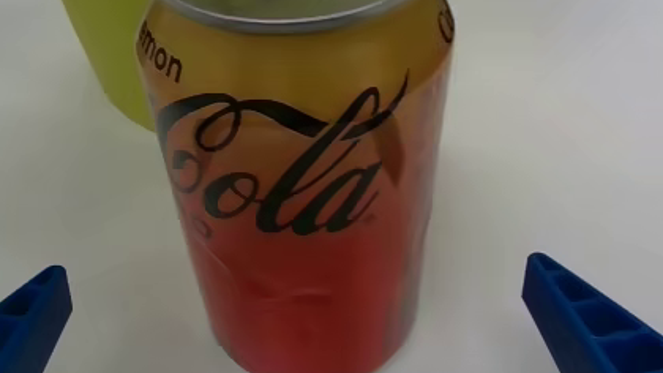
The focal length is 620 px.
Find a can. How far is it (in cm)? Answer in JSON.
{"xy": [297, 90], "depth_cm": 10.3}
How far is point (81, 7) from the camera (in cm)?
23.6
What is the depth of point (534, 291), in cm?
13.3
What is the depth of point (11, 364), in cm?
10.6
